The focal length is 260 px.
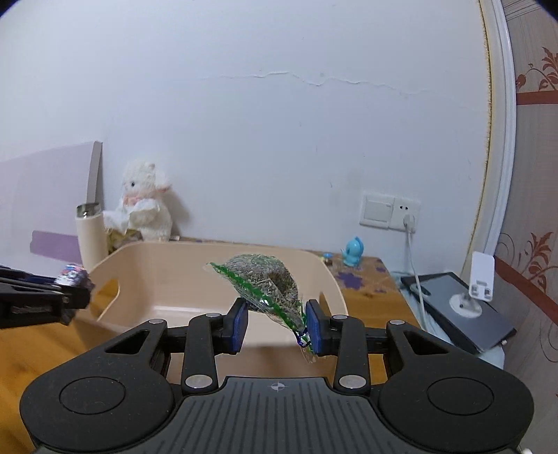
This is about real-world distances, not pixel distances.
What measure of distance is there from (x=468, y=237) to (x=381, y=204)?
0.33m

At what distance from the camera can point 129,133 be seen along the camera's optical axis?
0.60 m

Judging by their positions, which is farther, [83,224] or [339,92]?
[339,92]

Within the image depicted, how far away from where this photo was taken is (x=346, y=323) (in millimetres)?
93

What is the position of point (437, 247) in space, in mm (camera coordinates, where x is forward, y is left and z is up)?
(667, -468, -8)

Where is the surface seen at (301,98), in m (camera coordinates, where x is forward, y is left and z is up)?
(0.555, -0.054, 0.352)

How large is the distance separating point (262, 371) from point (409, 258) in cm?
62.5

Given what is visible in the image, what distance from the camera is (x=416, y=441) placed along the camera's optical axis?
3.4 cm

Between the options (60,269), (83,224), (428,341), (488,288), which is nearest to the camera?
(428,341)

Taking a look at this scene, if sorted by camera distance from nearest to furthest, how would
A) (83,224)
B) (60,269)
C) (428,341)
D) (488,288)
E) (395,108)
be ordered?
(428,341) < (83,224) < (488,288) < (395,108) < (60,269)

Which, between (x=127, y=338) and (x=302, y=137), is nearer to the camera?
(x=127, y=338)

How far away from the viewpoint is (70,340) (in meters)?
0.28

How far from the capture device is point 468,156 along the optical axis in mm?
561

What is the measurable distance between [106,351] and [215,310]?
1.123 ft

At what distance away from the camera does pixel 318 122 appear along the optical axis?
1.888 ft

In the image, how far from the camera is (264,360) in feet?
0.64

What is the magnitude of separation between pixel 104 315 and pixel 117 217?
1.020 feet

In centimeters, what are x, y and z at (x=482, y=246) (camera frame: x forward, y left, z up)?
(62.7, -63.0, -0.4)

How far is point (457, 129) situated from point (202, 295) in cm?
73.7

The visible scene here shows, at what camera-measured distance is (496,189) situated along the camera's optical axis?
558 mm

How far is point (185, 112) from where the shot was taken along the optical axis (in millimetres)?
580

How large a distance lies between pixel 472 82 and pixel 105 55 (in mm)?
1097

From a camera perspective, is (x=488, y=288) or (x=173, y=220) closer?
(x=488, y=288)
